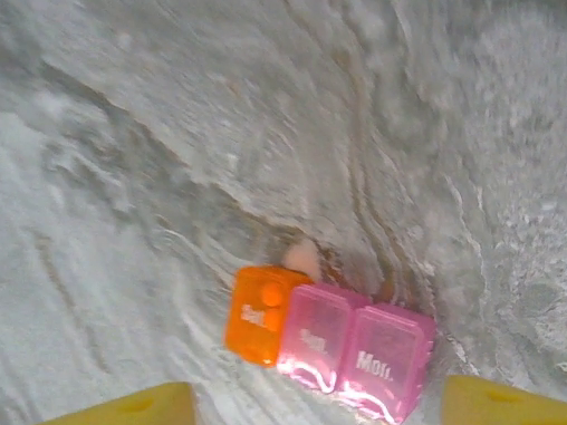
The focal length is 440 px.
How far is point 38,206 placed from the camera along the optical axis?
32.4 centimetres

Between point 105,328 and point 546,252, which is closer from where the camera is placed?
point 546,252

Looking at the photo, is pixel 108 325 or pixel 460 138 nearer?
pixel 460 138

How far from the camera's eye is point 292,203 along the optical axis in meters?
0.20

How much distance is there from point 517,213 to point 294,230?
0.314ft

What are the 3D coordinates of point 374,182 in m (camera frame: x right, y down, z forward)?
(0.039, -0.013, 0.183)

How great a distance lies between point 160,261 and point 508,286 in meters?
0.18

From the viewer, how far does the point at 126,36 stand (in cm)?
27.4

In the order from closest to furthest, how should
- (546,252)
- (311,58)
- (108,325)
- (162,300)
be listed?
(546,252) < (311,58) < (162,300) < (108,325)

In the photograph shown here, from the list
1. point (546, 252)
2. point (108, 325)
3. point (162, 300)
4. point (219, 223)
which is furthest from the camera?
point (108, 325)

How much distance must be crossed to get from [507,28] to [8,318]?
381mm

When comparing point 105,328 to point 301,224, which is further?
point 105,328

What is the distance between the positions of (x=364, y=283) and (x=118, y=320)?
167 millimetres

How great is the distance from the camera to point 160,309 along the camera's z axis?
0.25m

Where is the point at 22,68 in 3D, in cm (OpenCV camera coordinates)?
(-19.1, -10.5, 33.8)

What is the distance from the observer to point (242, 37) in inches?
8.83

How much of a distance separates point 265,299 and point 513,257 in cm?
9.9

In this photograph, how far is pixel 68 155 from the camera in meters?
0.30

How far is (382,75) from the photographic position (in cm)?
18.3

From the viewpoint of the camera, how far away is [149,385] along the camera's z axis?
0.846ft

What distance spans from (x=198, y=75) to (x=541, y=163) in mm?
174

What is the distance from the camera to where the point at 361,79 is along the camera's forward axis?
18.8cm

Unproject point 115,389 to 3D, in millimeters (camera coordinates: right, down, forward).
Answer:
(-105, 112, 274)
